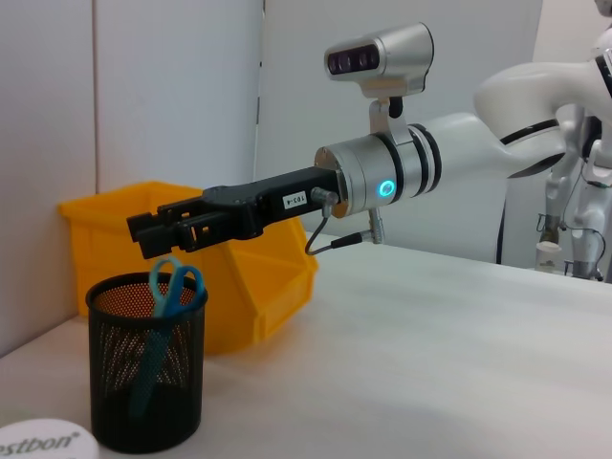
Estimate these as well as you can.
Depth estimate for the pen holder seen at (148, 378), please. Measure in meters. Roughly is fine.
about 0.40 meters
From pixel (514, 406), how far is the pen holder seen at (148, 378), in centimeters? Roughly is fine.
about 31 centimeters
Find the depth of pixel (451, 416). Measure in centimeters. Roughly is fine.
about 48 centimeters
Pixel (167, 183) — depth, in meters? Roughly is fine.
about 0.73 meters
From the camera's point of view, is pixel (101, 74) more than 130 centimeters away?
nope
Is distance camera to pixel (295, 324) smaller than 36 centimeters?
nope
